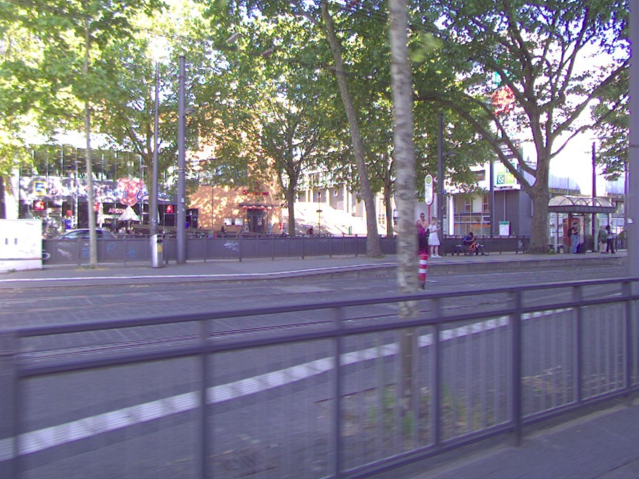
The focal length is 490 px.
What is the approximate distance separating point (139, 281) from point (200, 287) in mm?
1652

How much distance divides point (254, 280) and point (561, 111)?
1948cm

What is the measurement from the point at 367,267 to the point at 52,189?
49.0 metres

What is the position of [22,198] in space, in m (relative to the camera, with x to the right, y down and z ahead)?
(-32.52, -4.32, 50.70)

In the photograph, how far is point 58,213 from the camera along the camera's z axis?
52.9m

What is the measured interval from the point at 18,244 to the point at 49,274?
2.04 meters

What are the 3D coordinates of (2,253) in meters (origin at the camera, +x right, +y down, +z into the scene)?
(-8.85, 0.37, 12.92)

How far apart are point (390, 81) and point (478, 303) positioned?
22.7ft

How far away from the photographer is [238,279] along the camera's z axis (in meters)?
12.8

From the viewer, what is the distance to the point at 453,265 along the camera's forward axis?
17757mm

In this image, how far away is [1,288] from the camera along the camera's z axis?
10098 mm

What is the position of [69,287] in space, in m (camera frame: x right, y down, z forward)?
(-5.64, 1.07, 10.63)

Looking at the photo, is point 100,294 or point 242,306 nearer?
point 242,306

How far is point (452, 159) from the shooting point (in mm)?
41449

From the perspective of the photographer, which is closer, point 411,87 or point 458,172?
point 411,87

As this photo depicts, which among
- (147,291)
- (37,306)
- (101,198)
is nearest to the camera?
(37,306)

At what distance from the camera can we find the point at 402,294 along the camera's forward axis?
138 inches

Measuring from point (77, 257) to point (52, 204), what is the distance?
146ft

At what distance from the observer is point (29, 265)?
13.3 m

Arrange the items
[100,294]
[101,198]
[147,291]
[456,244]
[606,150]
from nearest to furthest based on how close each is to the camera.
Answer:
[100,294]
[147,291]
[456,244]
[606,150]
[101,198]

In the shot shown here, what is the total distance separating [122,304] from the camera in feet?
27.8

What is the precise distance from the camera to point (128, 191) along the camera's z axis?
5749cm

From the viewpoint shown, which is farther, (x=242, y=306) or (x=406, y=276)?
(x=242, y=306)
